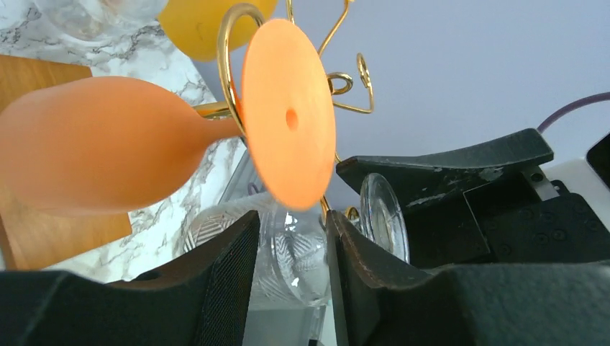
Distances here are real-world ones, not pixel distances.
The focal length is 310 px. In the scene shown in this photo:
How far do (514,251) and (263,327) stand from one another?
62.3 centimetres

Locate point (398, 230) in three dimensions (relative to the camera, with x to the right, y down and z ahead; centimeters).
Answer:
(4.2, 2.4, 14.3)

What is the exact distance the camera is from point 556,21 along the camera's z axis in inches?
18.10

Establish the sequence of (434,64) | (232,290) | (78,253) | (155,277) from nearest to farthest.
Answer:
(155,277) < (232,290) < (78,253) < (434,64)

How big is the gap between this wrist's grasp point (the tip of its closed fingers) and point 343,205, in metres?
0.70

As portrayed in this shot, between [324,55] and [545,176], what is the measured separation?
463 mm

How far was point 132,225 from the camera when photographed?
1.397ft

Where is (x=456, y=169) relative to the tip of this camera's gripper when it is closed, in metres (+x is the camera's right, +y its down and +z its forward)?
(0.088, -0.023, 0.019)

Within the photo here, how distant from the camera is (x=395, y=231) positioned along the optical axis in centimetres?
14.0

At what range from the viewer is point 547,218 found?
6.54 inches

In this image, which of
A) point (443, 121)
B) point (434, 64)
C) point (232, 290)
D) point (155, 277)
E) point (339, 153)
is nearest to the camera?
point (155, 277)

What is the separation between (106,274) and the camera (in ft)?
1.26

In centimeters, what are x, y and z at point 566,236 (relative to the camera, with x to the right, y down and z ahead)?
(13.4, 3.1, 15.9)

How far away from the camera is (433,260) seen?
0.19 metres

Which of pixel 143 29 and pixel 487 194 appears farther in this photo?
pixel 143 29

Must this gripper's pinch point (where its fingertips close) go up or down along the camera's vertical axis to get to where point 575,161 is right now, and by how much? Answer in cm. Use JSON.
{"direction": "up", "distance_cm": 2.8}

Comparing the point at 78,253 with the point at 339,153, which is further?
the point at 339,153

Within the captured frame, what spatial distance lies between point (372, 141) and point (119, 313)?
2.196 feet

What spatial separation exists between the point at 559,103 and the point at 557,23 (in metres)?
0.14

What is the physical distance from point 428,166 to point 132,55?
1.547 feet

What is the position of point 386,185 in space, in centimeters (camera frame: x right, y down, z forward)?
(4.0, 0.4, 15.8)

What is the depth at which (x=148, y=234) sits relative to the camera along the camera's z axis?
446 mm

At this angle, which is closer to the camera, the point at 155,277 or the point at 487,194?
the point at 155,277

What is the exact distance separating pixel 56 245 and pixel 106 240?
5.4 centimetres

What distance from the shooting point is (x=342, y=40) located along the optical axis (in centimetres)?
54.4

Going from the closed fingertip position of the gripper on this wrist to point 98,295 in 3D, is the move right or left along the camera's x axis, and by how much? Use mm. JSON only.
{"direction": "left", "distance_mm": 19}

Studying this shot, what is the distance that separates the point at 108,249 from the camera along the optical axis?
0.39 metres
